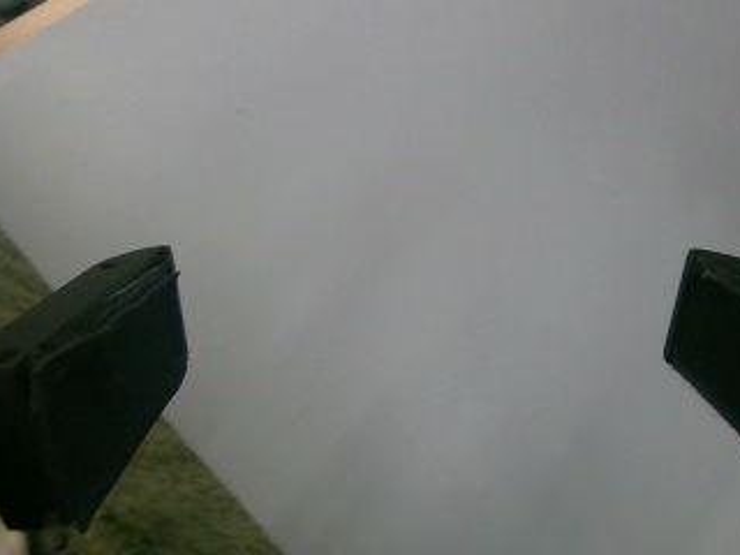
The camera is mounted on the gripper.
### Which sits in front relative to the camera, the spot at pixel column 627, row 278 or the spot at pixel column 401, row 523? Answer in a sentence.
The closer one is the spot at pixel column 401, row 523.

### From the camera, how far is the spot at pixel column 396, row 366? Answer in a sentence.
The spot at pixel column 396, row 366 sits about 9.5 inches away.

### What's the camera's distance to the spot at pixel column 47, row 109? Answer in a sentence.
It's roughly 11.5 inches from the lens.

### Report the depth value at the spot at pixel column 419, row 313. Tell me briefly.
9.8 inches or so.

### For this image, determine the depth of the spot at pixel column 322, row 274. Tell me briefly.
Somewhere near 10.1 inches.

